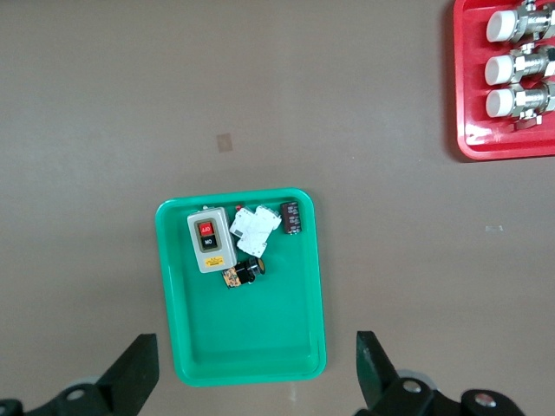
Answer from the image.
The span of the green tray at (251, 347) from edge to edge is 10 in.
